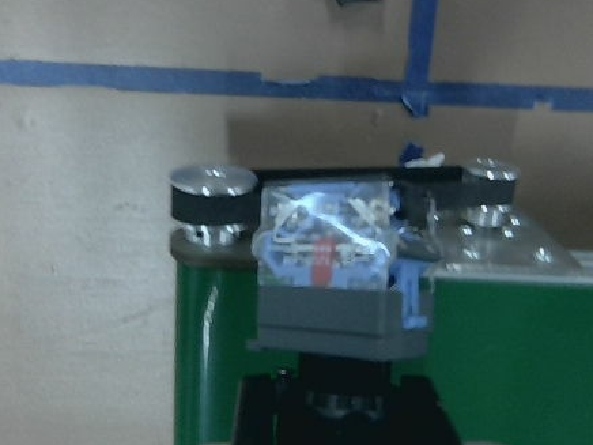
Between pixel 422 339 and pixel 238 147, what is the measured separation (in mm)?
135

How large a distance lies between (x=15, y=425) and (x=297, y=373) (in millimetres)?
217

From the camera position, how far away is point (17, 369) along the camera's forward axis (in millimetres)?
295

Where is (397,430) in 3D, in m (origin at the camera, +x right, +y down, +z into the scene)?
(0.022, 0.044, 0.138)

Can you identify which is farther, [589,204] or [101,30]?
[589,204]

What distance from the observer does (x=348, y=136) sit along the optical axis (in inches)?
10.18

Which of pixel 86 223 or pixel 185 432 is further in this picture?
pixel 86 223

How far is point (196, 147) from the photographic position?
258 millimetres

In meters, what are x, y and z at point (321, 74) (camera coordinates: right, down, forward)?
(0.010, -0.059, 0.248)

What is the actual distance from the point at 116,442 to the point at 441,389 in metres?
0.17

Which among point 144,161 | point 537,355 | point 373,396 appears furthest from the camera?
point 144,161

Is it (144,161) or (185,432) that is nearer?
(185,432)

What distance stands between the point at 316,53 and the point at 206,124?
53 millimetres

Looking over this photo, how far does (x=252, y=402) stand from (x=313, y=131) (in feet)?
0.45

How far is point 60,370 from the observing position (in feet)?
0.97

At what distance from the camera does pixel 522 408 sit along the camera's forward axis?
0.735 feet

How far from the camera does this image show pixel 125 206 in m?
0.27

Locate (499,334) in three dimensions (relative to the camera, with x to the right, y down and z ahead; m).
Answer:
(0.067, 0.037, 0.213)

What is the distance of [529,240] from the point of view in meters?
0.23

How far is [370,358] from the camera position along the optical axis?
5.41 inches

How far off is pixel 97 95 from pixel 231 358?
0.12 m

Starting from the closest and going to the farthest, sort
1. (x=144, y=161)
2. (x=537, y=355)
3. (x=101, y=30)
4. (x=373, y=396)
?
(x=373, y=396) → (x=537, y=355) → (x=101, y=30) → (x=144, y=161)

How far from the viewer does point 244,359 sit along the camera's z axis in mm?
210
